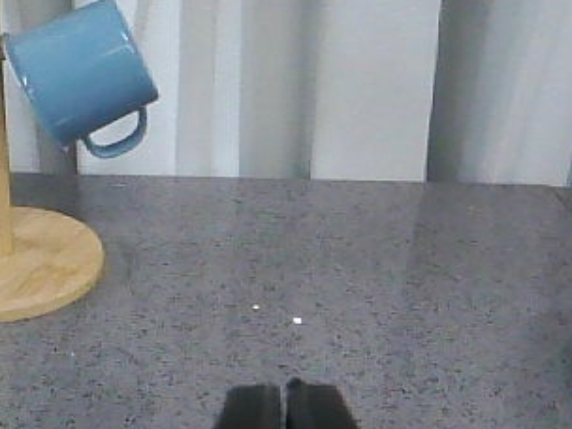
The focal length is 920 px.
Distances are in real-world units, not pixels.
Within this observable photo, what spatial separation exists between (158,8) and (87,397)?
318 mm

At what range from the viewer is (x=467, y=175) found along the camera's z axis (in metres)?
0.78

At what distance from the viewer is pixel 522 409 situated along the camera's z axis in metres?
0.49

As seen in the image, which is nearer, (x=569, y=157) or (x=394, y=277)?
(x=394, y=277)

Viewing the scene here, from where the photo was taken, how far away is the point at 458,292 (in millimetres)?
601

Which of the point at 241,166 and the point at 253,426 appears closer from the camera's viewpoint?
the point at 253,426

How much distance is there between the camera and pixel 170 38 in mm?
688

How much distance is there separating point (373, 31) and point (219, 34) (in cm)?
11.6

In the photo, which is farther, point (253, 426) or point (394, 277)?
point (394, 277)

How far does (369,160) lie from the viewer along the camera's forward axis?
0.75 meters

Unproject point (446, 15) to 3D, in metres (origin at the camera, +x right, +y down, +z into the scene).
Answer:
(0.124, -0.152, 0.710)

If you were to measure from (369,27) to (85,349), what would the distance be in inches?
13.06

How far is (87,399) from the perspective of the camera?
1.548ft

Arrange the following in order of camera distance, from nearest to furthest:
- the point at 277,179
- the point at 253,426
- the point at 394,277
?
the point at 253,426, the point at 394,277, the point at 277,179

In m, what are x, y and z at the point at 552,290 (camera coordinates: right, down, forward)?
(0.178, 0.051, 0.613)

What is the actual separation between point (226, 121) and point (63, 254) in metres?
0.20

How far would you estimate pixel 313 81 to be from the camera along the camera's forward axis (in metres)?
0.72

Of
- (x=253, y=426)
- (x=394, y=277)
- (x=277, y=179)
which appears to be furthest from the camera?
(x=277, y=179)

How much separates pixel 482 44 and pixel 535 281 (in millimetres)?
210

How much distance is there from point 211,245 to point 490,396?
8.84 inches

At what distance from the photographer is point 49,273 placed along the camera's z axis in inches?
22.11

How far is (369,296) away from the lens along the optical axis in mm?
588

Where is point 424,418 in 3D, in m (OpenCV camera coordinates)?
(0.072, 0.106, 0.477)
